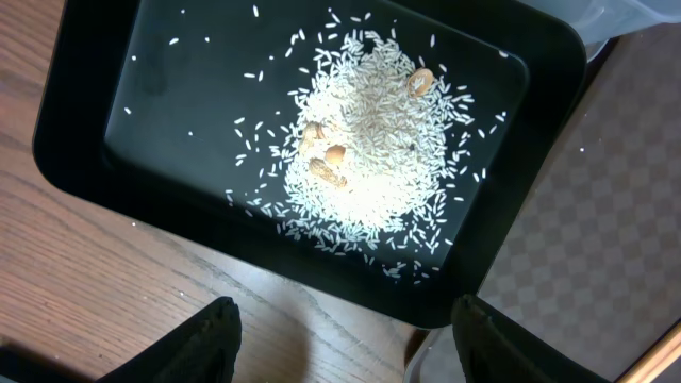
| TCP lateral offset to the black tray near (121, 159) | Left: 15.0 cm. |
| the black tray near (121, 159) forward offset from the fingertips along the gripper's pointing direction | 14.7 cm. |
